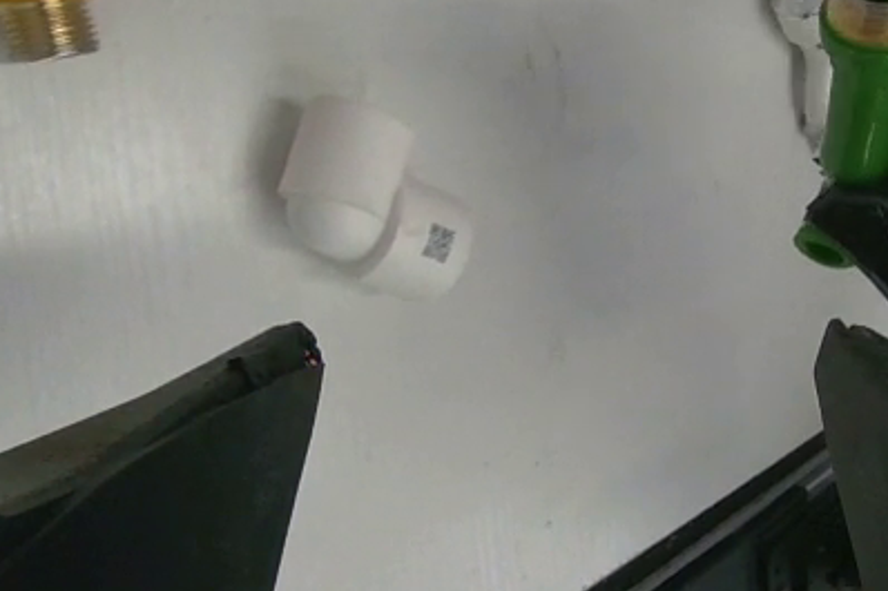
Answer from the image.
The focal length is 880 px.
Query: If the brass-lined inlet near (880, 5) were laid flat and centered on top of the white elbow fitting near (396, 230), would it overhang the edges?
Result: no
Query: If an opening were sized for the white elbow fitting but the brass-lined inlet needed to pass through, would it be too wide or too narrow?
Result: too wide
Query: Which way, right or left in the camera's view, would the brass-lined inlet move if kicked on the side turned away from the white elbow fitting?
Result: left
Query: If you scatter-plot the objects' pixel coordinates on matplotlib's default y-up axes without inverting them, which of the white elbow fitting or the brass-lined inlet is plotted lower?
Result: the brass-lined inlet
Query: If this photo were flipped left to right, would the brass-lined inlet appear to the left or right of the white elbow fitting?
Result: left
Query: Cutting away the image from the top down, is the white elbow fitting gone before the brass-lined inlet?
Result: no
